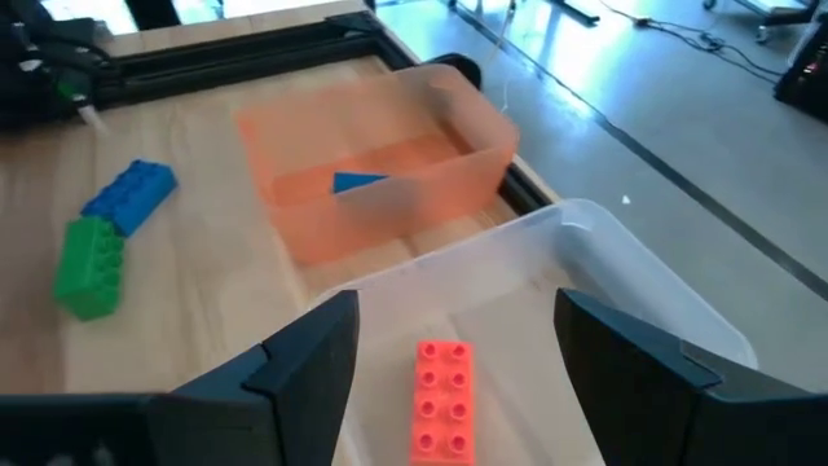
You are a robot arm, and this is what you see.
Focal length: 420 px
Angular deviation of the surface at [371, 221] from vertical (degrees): 3 deg
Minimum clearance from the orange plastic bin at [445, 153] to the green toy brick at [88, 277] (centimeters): 9.7 cm
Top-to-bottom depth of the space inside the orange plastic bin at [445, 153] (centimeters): 6.0 cm
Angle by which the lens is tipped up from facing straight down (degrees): 41 deg
